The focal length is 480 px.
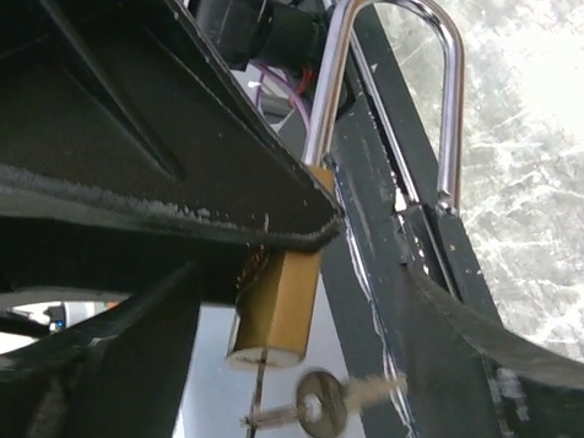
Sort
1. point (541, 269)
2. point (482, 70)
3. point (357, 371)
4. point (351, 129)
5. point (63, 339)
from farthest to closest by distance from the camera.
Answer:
point (351, 129) > point (357, 371) > point (482, 70) > point (541, 269) > point (63, 339)

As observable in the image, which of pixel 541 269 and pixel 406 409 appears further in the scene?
pixel 406 409

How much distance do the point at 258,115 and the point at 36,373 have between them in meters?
0.067

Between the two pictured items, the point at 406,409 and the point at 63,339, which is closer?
the point at 63,339

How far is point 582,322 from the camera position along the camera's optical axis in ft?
0.889

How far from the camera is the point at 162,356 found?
115mm

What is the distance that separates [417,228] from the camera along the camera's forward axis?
0.377m

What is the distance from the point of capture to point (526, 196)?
304mm

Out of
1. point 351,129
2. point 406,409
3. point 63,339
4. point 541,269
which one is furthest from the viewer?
point 351,129

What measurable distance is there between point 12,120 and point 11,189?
0.058 feet

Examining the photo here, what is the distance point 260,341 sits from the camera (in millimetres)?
110

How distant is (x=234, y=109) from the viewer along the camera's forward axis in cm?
11.0

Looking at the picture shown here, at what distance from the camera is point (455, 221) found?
35.1 centimetres

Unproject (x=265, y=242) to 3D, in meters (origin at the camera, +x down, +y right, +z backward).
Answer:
(0.005, -0.006, -0.103)

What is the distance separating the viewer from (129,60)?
0.356ft

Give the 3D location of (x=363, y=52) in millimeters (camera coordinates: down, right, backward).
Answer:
(-157, 68, -449)

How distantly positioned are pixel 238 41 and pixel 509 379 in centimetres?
41.5

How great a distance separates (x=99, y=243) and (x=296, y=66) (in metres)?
0.376

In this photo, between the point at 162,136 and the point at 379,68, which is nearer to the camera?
the point at 162,136

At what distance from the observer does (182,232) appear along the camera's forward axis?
3.93 inches

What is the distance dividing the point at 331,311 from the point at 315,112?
1.098 feet

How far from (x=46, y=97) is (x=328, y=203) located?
6.3 centimetres

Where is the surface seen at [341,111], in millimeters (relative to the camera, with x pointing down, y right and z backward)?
(-103, 48, -458)
